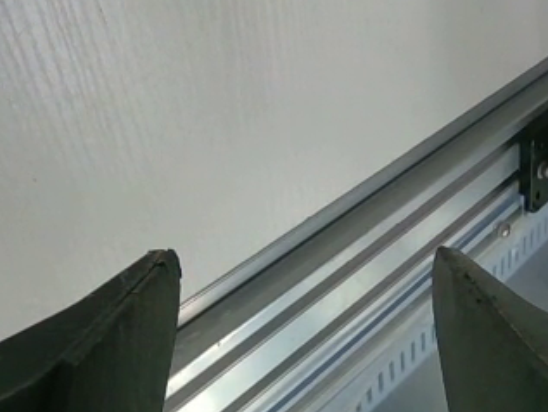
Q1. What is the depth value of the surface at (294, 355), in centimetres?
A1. Roughly 35.8 centimetres from the viewpoint.

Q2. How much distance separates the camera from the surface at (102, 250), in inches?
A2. 10.1 inches.

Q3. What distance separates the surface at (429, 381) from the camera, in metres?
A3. Approximately 0.475 metres.

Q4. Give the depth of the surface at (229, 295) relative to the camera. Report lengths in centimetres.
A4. The surface at (229, 295) sits about 31.6 centimetres away.

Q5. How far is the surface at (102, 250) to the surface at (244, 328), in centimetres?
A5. That's roughly 9.4 centimetres.

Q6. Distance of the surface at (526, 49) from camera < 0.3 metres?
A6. Nope.

